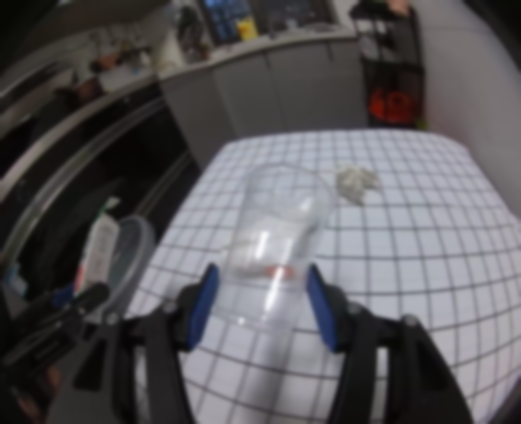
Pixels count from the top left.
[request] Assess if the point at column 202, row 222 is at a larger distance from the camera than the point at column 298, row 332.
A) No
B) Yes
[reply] B
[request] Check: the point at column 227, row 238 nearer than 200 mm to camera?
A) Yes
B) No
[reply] B
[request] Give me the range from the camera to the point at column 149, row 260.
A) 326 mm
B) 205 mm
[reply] A
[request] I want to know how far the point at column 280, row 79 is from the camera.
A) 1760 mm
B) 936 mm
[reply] B
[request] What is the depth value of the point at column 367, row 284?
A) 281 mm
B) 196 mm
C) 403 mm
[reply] B
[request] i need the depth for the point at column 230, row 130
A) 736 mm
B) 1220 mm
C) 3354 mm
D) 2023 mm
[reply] B
